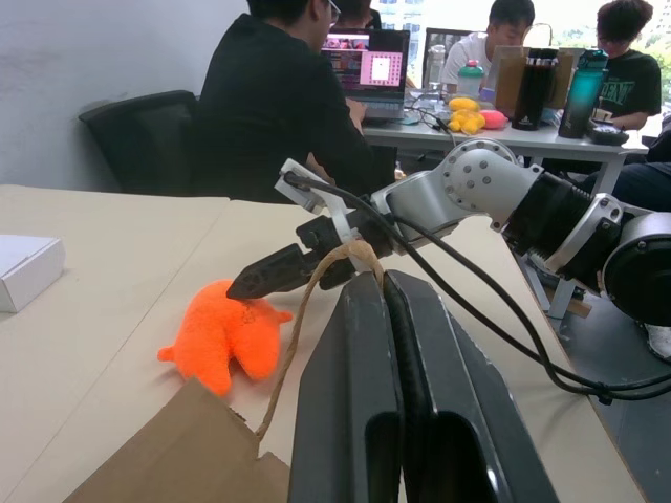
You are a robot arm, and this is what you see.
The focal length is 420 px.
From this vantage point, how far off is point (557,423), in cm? 32
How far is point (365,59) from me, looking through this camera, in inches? 50
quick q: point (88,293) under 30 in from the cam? yep
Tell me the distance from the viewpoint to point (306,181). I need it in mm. 341
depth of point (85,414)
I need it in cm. 32
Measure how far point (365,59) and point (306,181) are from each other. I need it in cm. 108
